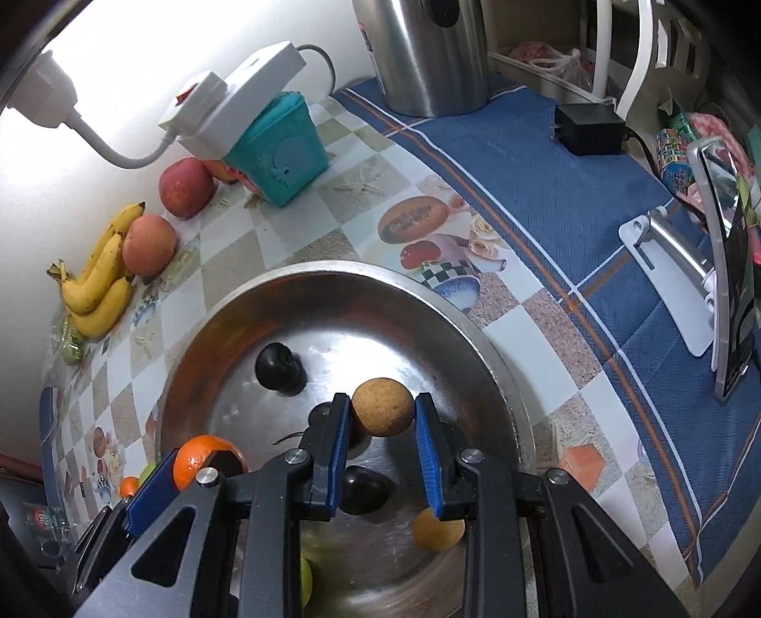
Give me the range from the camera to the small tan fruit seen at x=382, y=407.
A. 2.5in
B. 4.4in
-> B.
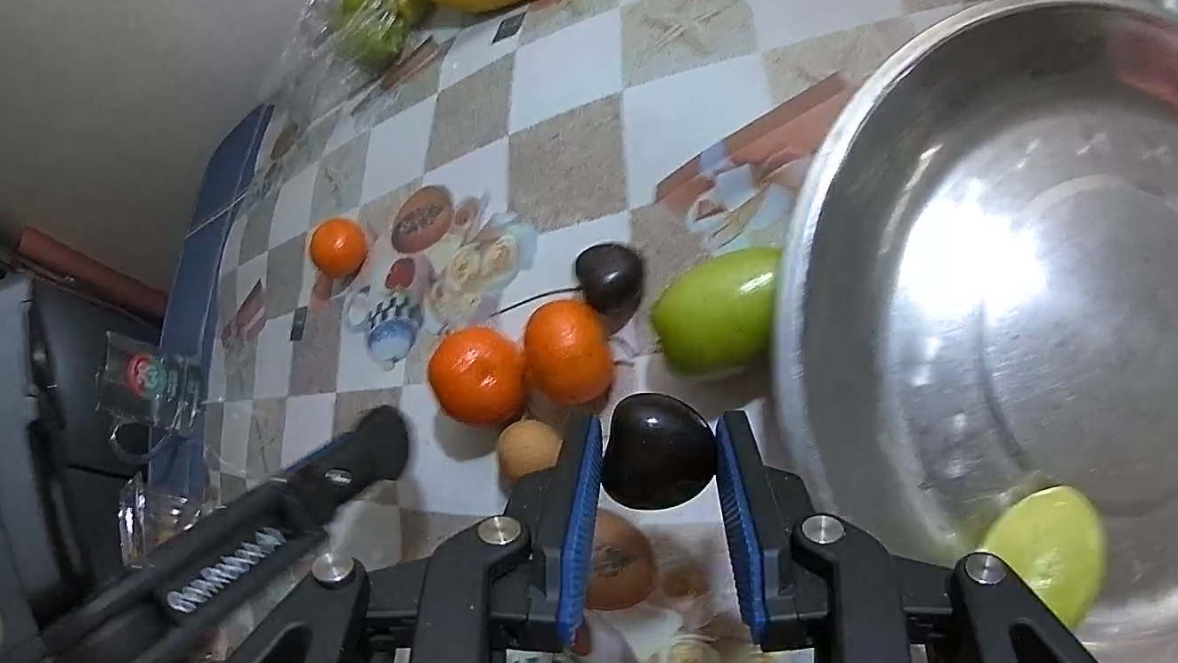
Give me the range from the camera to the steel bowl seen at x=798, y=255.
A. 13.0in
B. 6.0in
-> B.
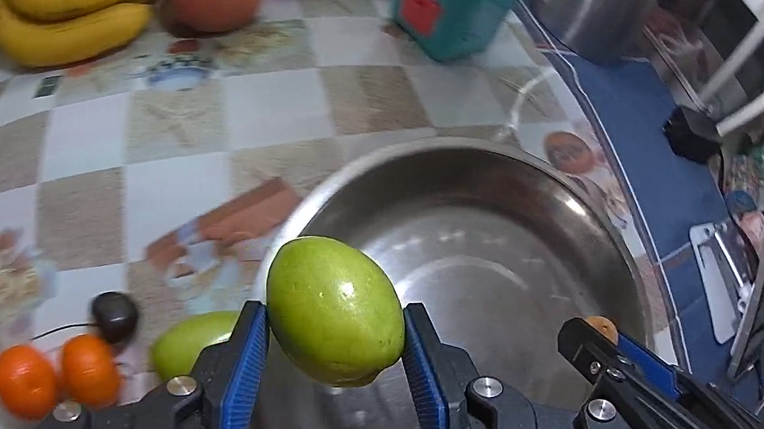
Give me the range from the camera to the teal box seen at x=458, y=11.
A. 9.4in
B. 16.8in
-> A.
